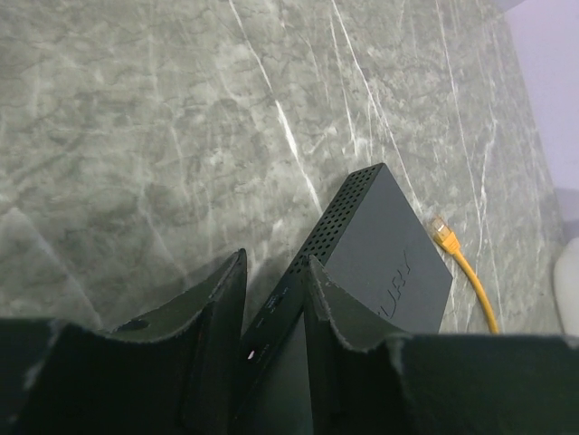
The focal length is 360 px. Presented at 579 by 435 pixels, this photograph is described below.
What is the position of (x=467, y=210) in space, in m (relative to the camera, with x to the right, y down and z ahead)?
(0.174, -0.009, 0.342)

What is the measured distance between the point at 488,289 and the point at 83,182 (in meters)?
0.355

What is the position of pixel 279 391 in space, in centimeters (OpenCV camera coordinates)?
(-0.3, 6.6, 13.4)

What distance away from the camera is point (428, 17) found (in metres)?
0.366

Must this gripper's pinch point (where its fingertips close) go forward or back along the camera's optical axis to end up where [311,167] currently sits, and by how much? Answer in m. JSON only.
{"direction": "forward", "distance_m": 0.052}

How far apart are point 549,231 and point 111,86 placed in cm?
64.0

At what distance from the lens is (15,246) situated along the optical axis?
0.106 metres

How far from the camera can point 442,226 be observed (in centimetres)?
28.6

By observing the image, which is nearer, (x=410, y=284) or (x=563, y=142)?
(x=410, y=284)

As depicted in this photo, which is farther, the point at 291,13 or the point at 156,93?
the point at 291,13

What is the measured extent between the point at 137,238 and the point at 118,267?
0.013 meters

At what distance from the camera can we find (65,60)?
124 millimetres

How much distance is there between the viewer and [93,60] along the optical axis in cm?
13.1

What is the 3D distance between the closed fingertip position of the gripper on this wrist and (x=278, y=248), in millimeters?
25

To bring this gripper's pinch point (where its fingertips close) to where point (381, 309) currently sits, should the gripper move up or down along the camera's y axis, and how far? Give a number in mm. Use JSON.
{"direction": "down", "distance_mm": 28}

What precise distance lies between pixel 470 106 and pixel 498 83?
15.2cm

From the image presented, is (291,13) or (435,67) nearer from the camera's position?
(291,13)

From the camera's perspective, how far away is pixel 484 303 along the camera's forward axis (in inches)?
12.59

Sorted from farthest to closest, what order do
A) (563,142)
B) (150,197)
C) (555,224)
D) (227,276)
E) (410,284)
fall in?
1. (563,142)
2. (555,224)
3. (410,284)
4. (150,197)
5. (227,276)

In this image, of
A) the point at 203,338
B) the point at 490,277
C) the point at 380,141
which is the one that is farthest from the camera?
the point at 490,277

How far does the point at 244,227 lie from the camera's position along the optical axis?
16.3 cm

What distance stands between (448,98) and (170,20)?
0.302m

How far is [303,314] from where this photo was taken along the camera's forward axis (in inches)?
5.77

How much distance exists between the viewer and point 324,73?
0.226 m

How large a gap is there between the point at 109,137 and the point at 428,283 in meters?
0.191

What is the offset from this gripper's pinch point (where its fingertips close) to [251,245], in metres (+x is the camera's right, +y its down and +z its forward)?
(-0.011, -0.006, 0.014)

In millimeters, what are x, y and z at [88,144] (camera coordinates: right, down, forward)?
(-71, -27, 124)
